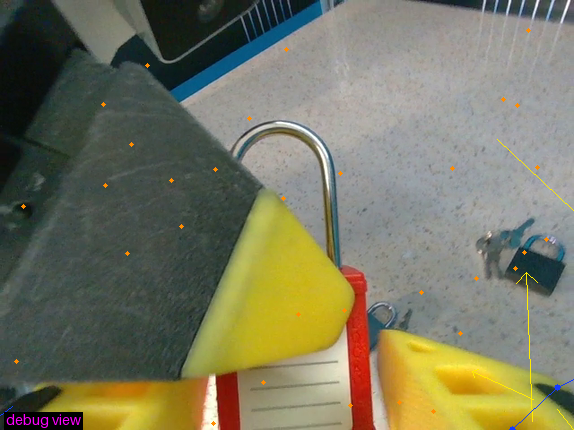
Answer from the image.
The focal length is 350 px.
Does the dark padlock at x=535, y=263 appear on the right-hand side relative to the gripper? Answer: Yes
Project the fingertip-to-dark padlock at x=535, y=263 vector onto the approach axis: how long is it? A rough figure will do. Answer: Still 15 centimeters.
